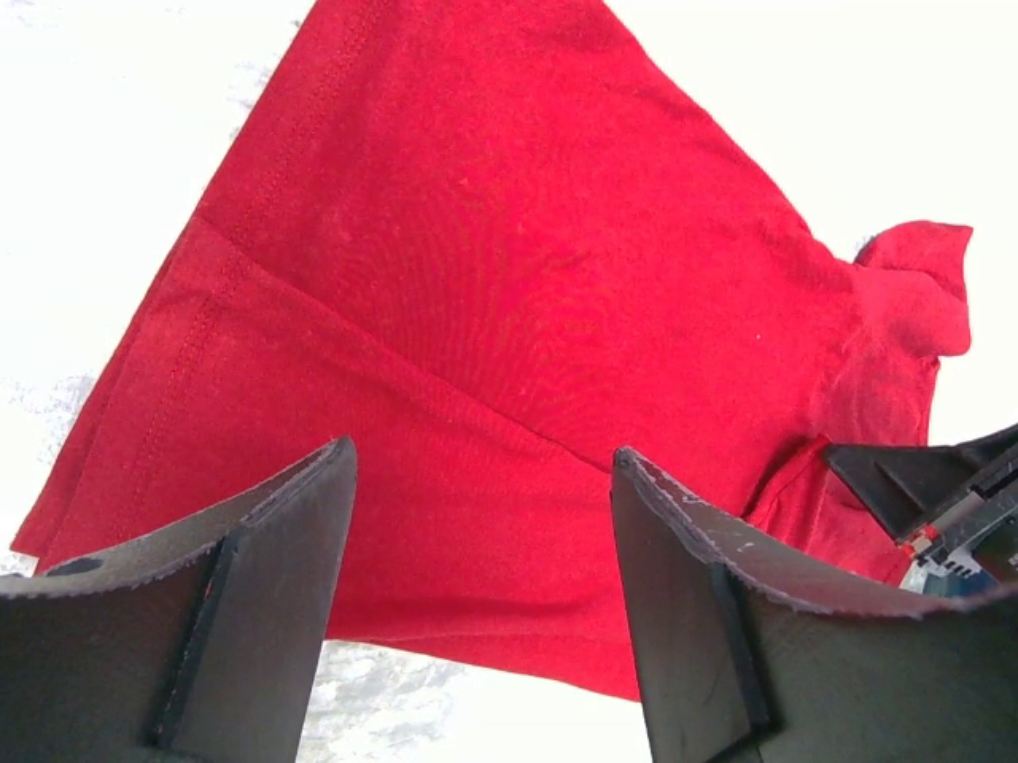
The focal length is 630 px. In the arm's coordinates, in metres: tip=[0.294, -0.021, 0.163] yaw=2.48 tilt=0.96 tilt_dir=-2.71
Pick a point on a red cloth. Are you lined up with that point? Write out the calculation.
Red cloth: at (474, 250)
Spot straight below the gripper: (312, 404)
Gap right in the picture ~ 0.080 m
Gap up in the picture ~ 0.073 m
Picture right, in the arm's axes = (cos(yaw), sin(yaw)) = (cos(2.48), sin(2.48)) = (-0.789, 0.614)
Picture up, in the arm's axes = (-sin(yaw), cos(yaw)) = (-0.614, -0.789)
Move = gap right * picture right + gap up * picture up = 0.080 * (-0.789, 0.614) + 0.073 * (-0.614, -0.789) = (-0.108, -0.008) m
Target = tip + move = (0.294, -0.021) + (-0.108, -0.008) = (0.186, -0.029) m
Distance to move = sqrt((-0.108)**2 + (-0.008)**2) = 0.108 m
Lined up (within 0.02 m)? 0.108 >= 0.02, so no
